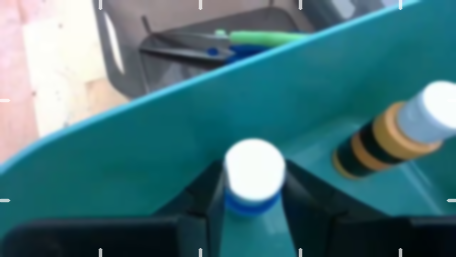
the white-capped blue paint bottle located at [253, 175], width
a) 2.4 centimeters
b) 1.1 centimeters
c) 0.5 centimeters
a) 2.4 centimeters
